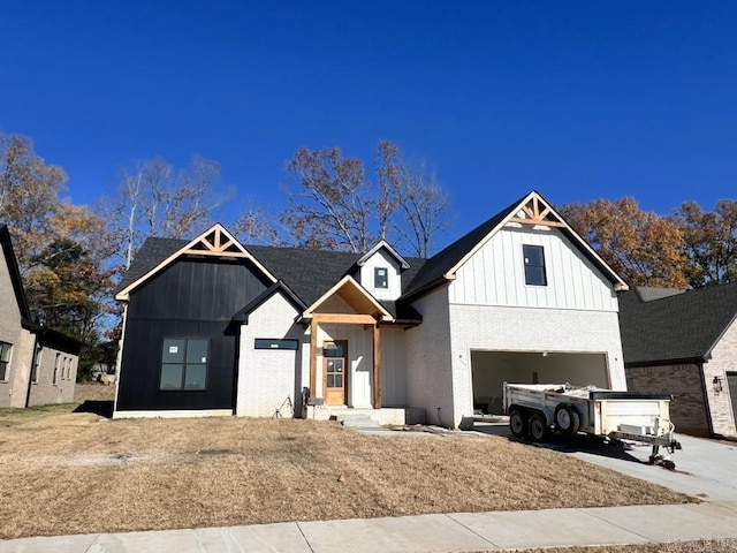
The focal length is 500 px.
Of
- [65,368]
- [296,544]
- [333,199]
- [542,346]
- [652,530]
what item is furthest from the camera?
[333,199]

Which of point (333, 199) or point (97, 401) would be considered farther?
point (333, 199)

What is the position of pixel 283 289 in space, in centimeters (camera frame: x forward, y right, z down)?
(1733, -296, 46)

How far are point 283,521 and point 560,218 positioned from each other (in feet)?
48.5

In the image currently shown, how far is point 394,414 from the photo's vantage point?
53.1 ft

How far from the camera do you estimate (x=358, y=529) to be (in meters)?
5.65

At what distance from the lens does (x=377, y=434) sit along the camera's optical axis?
41.5 ft

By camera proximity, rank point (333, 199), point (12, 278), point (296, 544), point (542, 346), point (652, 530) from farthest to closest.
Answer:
point (333, 199)
point (12, 278)
point (542, 346)
point (652, 530)
point (296, 544)

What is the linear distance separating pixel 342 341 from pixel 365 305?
5.47ft

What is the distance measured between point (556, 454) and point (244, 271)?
38.7 ft

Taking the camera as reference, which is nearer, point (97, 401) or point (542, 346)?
point (542, 346)

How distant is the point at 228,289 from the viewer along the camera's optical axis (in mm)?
17438

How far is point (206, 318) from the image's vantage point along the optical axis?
17.0 metres

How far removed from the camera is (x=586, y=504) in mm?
7129

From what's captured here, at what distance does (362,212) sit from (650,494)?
29064mm

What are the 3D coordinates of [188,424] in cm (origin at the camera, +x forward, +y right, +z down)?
(1398, -508, 417)

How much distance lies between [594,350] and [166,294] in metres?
14.7

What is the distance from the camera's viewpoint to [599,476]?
8.91 meters

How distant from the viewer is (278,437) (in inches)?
461

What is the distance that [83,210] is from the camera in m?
34.7

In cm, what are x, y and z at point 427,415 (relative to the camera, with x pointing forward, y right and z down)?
(1655, 198, 463)

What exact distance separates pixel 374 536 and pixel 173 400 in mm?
12517

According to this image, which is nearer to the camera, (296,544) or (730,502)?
(296,544)
